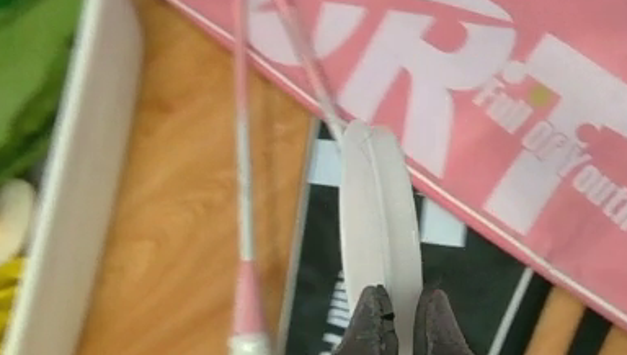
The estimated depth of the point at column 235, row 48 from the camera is 46.7 centimetres.
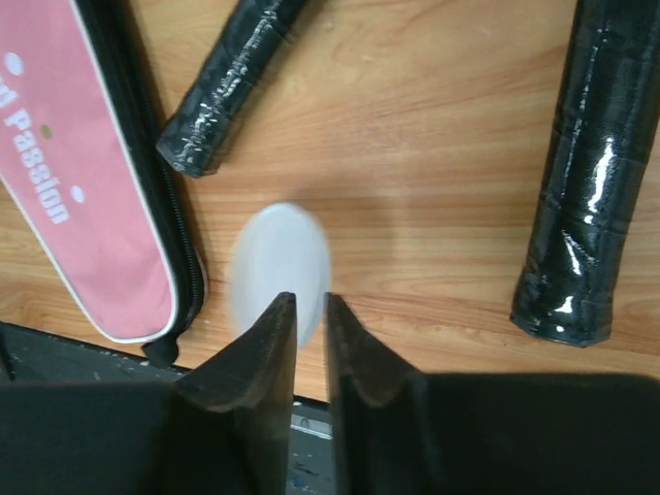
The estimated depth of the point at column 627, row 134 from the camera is 11.8 centimetres.
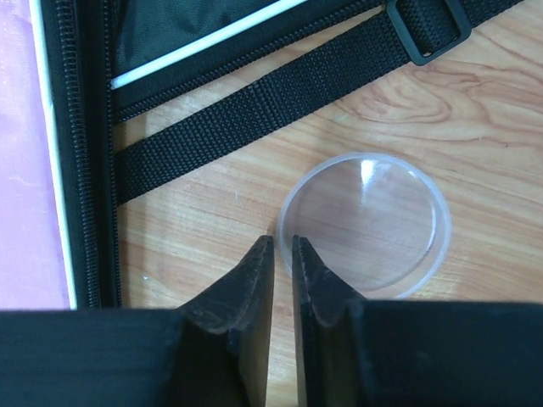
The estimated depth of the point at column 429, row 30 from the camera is 11.4 centimetres.
